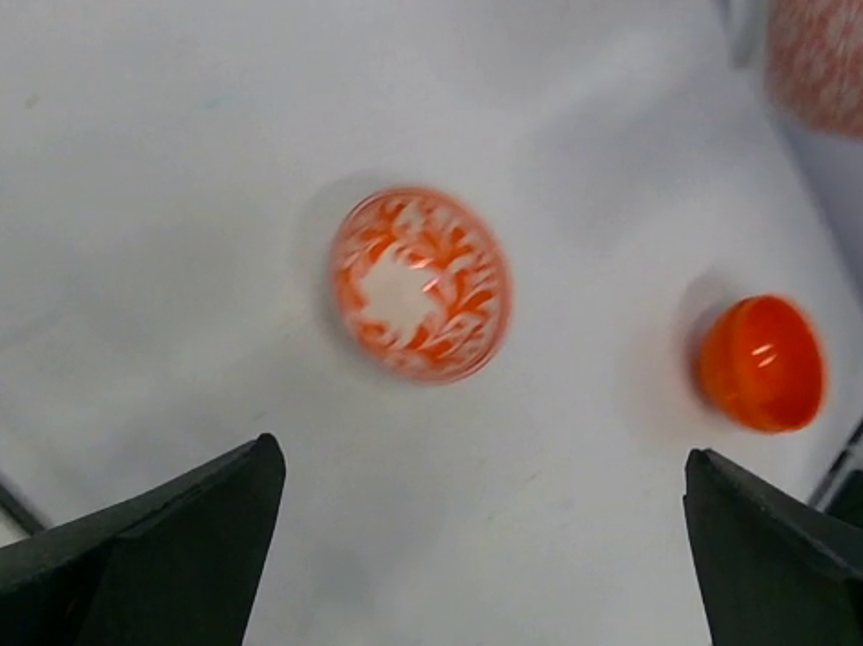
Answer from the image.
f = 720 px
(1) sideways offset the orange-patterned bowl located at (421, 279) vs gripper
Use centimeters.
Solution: 5.3 centimeters to the left
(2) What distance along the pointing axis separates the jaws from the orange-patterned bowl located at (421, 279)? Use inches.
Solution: 9.9 inches
